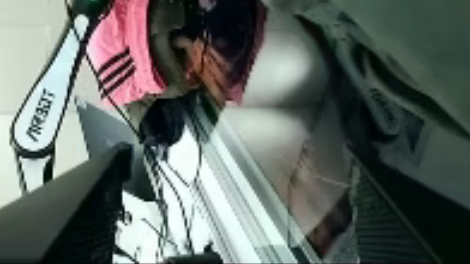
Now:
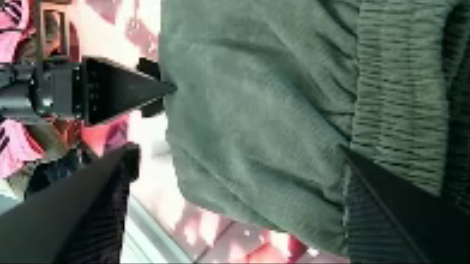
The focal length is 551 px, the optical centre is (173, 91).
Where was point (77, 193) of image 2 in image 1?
on the gripper
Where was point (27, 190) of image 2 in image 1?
[143, 123]
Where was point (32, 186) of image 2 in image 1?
[149, 121]
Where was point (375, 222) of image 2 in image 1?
on the gripper
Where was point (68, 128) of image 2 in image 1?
[193, 68]
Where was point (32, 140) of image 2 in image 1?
[157, 74]
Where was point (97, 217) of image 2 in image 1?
on the gripper
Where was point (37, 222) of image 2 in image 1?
on the gripper
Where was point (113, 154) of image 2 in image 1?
on the gripper
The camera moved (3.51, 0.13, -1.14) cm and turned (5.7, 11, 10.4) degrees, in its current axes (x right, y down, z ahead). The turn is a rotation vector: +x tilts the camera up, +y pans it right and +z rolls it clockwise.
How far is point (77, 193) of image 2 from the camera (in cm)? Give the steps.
Match in image 1: it moves with the camera, so can't triangulate
Estimated depth ≈ 13.0 cm
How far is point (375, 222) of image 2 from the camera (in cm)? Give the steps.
Match in image 1: it moves with the camera, so can't triangulate
Estimated depth ≈ 13.3 cm
